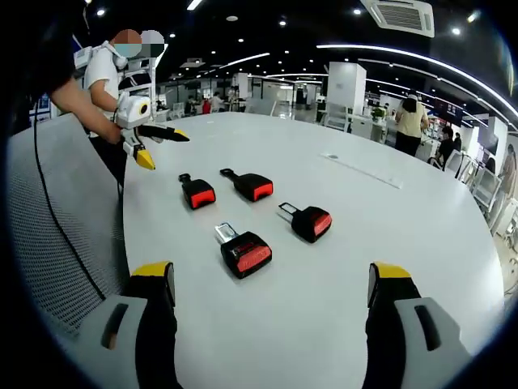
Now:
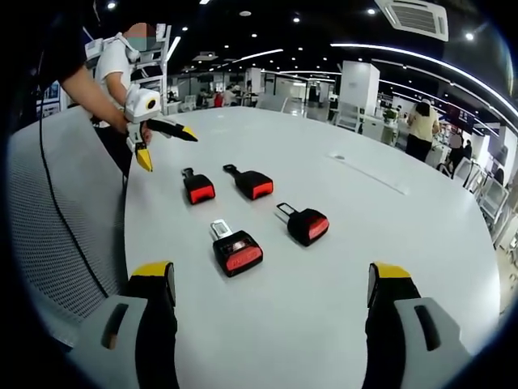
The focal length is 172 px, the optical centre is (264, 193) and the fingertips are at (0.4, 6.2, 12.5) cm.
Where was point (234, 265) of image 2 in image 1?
[245, 266]
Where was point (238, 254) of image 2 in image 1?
[248, 255]
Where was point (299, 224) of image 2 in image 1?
[303, 222]
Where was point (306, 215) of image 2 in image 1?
[309, 212]
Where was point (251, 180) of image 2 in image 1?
[250, 182]
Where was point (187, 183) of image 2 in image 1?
[186, 188]
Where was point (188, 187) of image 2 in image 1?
[187, 192]
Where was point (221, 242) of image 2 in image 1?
[229, 245]
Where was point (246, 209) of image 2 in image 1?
[247, 211]
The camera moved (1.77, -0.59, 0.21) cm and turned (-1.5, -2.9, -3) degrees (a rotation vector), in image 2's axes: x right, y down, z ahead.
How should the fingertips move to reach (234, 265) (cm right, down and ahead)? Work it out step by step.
Same point in image 1: (245, 266)
Lens distortion: small
With the camera's turn undone = (245, 266) rotated by (1.5, 2.9, 3) degrees = (250, 260)
Shift in x = 250 - 234 = 16 px
Pixels from centre = 250 - 264 = -14 px
Depth = (focal length * move right - pixels from centre * move ahead) / shift = (172 * 1.77 - (-14) * 0.21) / 16 = (304.44 - (-2.94)) / 16 = 307.38 / 16 = 19.2 cm
Right of the camera: about -3.6 cm
Down from the camera: about 8.7 cm
From the fingertips = (right, down, depth) - fingertips = (-3.6, 8.7, 19.2) - (0.4, 6.2, 12.5) = (-4.0, 2.5, 6.7) cm
Between the fingers? no
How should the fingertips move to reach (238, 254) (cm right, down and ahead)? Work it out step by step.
Same point in image 1: (248, 255)
Lens distortion: small
With the camera's turn undone = (248, 255) rotated by (1.5, 2.9, 3) degrees = (254, 249)
Shift in x = 254 - 238 = 16 px
Pixels from centre = 254 - 264 = -10 px
Depth = (focal length * move right - pixels from centre * move ahead) / shift = (172 * 1.77 - (-10) * 0.21) / 16 = (304.44 - (-2.1)) / 16 = 306.54 / 16 = 19.2 cm
Right of the camera: about -3.1 cm
Down from the camera: about 7.1 cm
From the fingertips = (right, down, depth) - fingertips = (-3.1, 7.1, 19.2) - (0.4, 6.2, 12.5) = (-3.5, 0.9, 6.7) cm
Between the fingers? no
